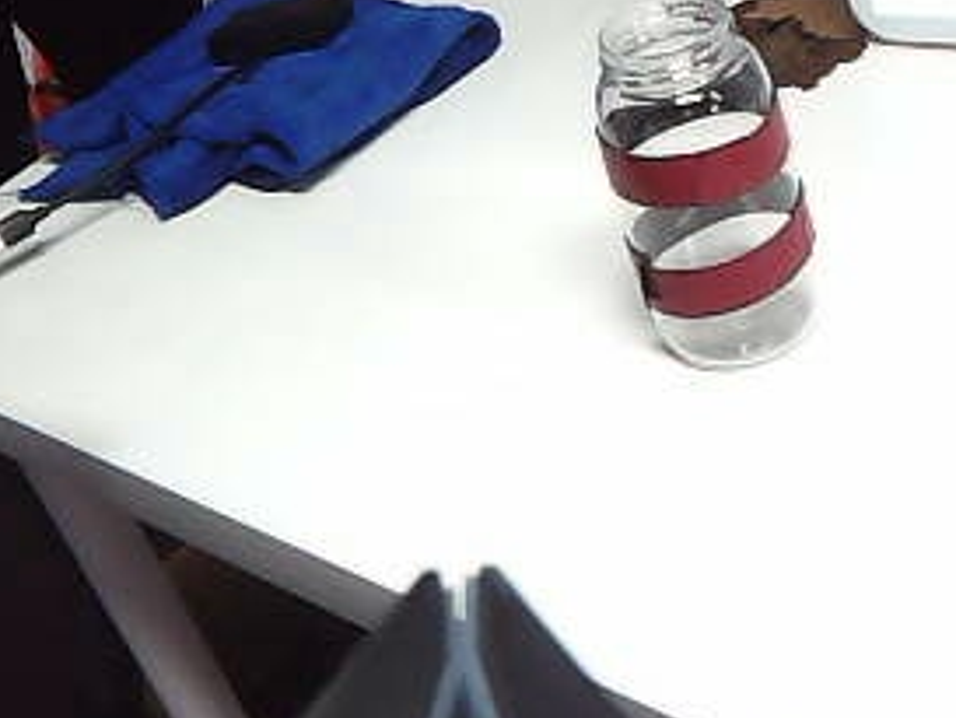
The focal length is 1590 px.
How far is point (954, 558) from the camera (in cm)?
46.4
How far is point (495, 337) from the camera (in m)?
0.633
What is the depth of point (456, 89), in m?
0.846
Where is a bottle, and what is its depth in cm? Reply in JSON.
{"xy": [695, 134], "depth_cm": 51.4}
